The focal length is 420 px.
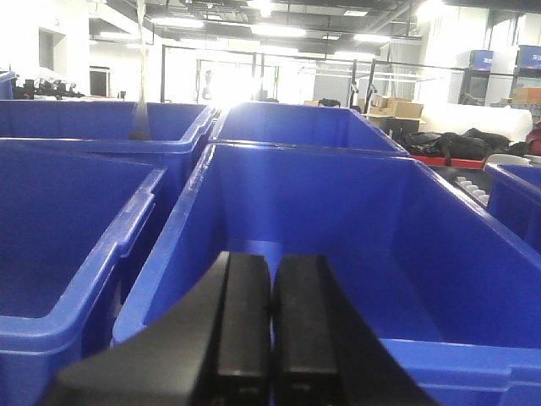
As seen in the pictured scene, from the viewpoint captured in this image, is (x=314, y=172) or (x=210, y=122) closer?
(x=314, y=172)

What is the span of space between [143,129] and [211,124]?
0.166 meters

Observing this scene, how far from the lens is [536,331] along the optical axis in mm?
370

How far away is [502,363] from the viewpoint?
25.6cm

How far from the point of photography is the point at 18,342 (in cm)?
25.1

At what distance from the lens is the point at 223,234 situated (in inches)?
26.86

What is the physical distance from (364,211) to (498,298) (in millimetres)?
297

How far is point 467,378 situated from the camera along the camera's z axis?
0.249 metres

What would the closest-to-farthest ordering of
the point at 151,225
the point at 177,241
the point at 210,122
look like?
the point at 177,241 < the point at 151,225 < the point at 210,122

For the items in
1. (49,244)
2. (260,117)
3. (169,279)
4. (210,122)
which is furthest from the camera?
(260,117)

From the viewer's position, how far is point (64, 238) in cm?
59.4

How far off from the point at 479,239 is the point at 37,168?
0.558m

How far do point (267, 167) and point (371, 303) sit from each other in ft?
0.853

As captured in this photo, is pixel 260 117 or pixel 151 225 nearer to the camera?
pixel 151 225

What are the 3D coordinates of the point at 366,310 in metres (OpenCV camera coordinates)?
(0.143, 0.171, 0.566)

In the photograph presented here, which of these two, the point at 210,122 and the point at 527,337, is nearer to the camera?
the point at 527,337

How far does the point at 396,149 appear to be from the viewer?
743mm

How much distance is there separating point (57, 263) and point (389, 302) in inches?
18.84

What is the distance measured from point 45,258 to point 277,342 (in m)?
0.615

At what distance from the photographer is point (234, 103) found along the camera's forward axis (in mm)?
1047

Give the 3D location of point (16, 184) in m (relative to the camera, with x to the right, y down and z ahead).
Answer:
(-0.331, 0.000, 0.569)

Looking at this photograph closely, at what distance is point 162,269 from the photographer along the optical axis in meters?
0.320

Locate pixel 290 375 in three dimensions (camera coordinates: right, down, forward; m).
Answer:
(0.005, 0.032, 0.071)
